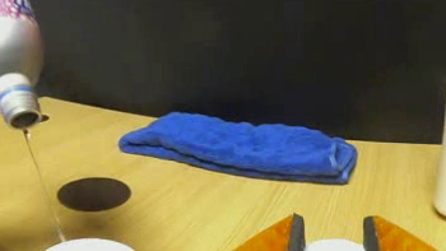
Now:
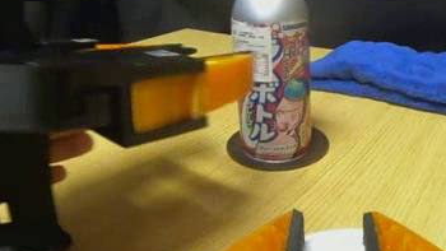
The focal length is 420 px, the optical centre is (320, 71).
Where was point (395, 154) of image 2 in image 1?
[175, 208]
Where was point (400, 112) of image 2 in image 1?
[193, 174]
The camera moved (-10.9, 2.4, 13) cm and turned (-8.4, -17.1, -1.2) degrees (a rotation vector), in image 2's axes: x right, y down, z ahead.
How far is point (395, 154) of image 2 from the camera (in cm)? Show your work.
Match in image 1: (175, 208)
Lens distortion: too large to triangulate
Depth ≈ 41.3 cm
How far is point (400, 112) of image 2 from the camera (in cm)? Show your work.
Match in image 1: (193, 174)
Lens distortion: too large to triangulate
Depth ≈ 52.0 cm
